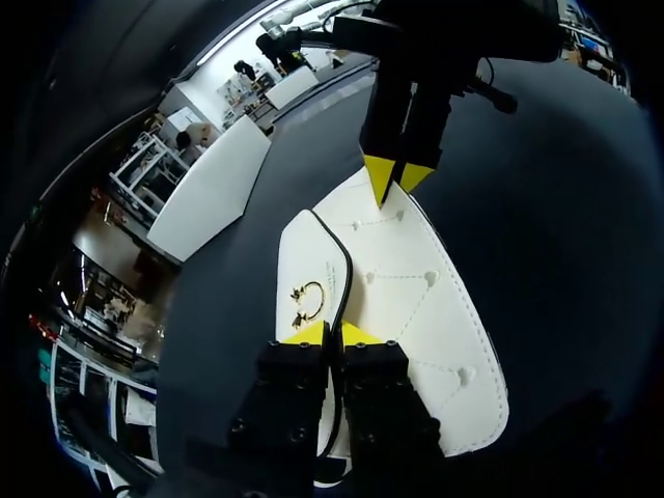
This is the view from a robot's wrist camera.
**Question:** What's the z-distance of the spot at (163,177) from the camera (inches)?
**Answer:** 112.4 in or so.

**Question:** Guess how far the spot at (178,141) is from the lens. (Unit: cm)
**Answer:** It's 303.4 cm away.

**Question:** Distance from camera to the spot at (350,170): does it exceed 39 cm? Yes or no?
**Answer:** no

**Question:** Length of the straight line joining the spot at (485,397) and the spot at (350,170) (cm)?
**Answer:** It's about 31.4 cm.

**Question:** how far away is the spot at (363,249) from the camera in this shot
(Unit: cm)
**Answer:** Roughly 14.3 cm from the viewpoint.

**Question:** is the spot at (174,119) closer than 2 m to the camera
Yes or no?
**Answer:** no

